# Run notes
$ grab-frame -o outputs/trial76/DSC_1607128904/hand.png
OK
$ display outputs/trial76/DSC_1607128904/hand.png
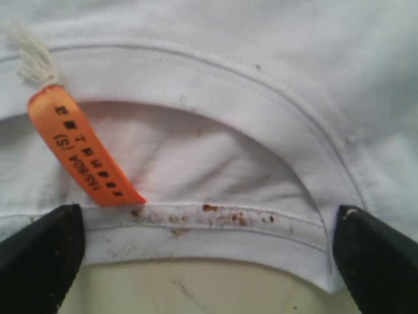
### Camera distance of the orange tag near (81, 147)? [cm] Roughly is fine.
10 centimeters

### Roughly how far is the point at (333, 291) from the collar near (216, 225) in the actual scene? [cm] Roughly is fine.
5 centimeters

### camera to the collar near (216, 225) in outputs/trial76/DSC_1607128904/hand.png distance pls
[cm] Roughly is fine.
12 centimeters

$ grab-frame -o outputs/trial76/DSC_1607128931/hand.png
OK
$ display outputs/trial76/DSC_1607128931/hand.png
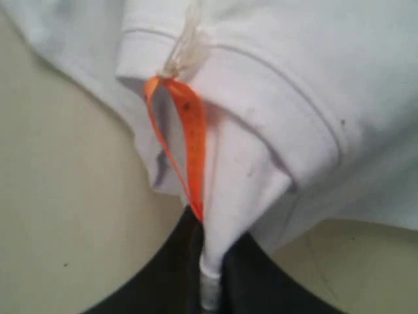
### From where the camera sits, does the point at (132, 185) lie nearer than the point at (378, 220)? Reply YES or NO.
NO

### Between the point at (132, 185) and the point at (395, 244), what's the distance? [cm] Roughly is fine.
20 centimeters

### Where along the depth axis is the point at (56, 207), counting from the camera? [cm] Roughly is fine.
31 centimeters

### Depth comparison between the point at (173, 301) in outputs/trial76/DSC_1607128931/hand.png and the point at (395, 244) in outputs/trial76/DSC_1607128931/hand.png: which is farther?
the point at (395, 244) in outputs/trial76/DSC_1607128931/hand.png

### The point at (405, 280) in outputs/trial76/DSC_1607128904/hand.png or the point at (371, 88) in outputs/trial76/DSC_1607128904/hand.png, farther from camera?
the point at (371, 88) in outputs/trial76/DSC_1607128904/hand.png

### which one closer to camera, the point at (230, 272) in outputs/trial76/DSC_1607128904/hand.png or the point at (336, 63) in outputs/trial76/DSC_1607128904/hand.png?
the point at (336, 63) in outputs/trial76/DSC_1607128904/hand.png

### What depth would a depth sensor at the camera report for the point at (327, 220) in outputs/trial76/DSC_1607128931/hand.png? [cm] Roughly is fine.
23 centimeters

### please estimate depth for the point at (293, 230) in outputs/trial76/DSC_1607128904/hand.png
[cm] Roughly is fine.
13 centimeters

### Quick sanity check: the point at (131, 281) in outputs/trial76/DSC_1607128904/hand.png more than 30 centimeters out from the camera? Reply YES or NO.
NO

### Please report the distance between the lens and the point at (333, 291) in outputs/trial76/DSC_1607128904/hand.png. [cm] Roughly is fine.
13 centimeters

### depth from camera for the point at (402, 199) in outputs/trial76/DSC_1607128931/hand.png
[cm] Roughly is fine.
21 centimeters

